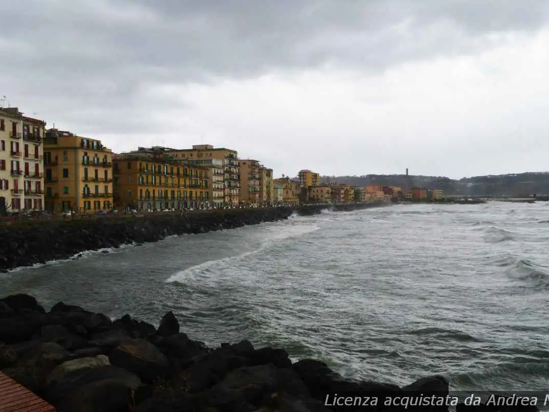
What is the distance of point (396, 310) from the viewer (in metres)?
15.0

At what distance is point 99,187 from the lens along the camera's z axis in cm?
6342

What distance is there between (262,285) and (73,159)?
156 feet

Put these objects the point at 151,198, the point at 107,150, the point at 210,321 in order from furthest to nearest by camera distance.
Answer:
the point at 151,198
the point at 107,150
the point at 210,321

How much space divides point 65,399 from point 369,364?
21.0ft

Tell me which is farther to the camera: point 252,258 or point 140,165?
point 140,165

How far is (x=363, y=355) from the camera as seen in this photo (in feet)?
36.3

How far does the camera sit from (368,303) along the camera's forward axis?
52.7 ft

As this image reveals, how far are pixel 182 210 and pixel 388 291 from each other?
54.5 meters

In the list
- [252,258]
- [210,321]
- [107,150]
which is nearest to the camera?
[210,321]

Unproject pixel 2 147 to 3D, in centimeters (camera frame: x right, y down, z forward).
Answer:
(-2720, -588, 4637)

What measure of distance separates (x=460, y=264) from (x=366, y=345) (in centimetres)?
1627

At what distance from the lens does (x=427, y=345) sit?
38.4 ft

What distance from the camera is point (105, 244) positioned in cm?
3617

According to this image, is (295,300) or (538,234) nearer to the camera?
(295,300)

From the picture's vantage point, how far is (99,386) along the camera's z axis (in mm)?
6805

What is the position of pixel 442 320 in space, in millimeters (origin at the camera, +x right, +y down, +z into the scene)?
(5173, 3516, 13915)

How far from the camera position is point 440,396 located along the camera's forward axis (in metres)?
7.53

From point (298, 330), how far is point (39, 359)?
683 centimetres

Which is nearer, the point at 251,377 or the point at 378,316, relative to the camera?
the point at 251,377

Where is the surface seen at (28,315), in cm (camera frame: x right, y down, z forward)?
(-614, 274, 1153)

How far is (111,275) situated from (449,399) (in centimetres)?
1826

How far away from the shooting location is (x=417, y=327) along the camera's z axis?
1315 centimetres
